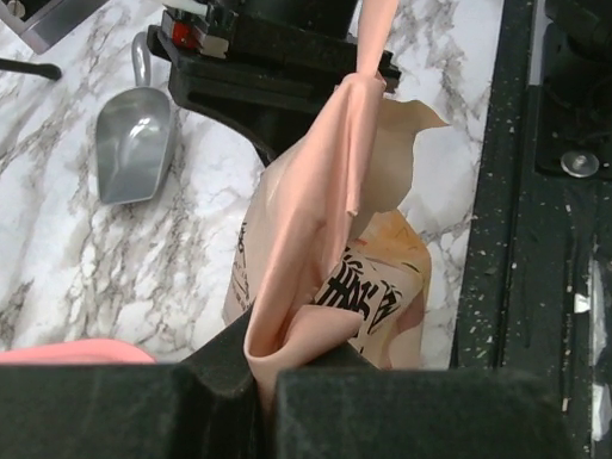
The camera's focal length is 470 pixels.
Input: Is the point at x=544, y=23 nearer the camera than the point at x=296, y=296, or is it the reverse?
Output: the point at x=296, y=296
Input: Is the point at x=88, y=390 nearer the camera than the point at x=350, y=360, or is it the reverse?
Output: the point at x=88, y=390
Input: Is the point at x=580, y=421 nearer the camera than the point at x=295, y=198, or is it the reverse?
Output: the point at x=295, y=198
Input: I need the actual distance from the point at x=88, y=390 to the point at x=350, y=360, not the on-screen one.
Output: 0.055 m
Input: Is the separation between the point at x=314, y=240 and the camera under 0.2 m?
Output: yes
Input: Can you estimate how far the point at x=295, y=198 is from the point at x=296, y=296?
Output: 0.021 m
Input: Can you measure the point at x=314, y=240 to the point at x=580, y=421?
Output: 0.310 m
